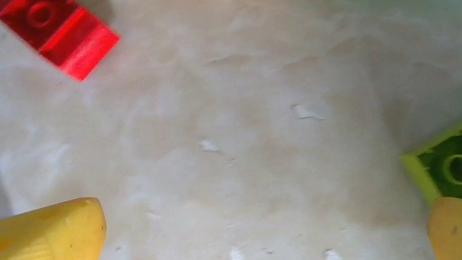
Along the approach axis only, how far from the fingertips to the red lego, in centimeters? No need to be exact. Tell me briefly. Looks like 10 centimetres.
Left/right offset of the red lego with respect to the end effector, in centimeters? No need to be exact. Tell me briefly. 11 centimetres to the left or so.
